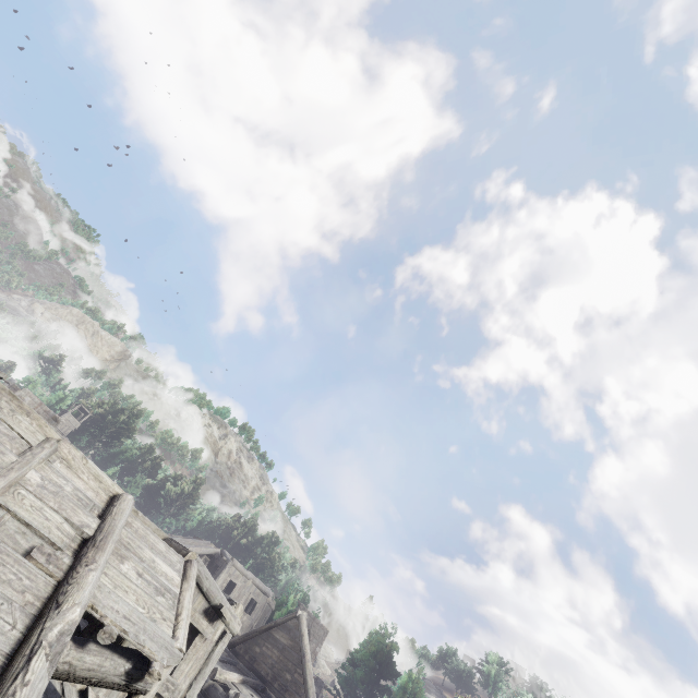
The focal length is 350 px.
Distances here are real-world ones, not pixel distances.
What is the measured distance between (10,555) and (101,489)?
3.03 meters

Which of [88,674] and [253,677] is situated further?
[253,677]

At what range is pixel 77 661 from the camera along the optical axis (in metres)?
5.88

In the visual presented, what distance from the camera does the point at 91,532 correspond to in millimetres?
7000

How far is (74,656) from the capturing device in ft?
19.3

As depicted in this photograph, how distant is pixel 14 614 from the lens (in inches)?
193

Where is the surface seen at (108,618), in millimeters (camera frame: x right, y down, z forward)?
(-4202, 4716, 6098)

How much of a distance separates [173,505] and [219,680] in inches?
2265

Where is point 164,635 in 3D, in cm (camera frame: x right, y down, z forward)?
(-364, 564, 688)

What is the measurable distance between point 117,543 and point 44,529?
172 cm

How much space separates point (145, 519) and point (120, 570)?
4.16m

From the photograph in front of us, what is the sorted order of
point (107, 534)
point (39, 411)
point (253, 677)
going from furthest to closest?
point (39, 411) > point (253, 677) > point (107, 534)

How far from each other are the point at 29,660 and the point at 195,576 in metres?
4.86

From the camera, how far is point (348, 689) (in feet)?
113

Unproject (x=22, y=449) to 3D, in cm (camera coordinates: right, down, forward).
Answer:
(-676, 209, 722)

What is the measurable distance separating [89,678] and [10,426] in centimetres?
502

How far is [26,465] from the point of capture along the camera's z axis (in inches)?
270

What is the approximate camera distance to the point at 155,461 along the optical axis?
74938 millimetres

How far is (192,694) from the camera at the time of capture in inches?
343

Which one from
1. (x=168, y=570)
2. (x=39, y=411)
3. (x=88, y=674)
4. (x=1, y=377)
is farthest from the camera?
(x=39, y=411)

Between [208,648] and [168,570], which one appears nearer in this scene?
[168,570]

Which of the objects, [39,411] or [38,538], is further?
[39,411]

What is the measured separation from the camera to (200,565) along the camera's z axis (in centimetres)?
948
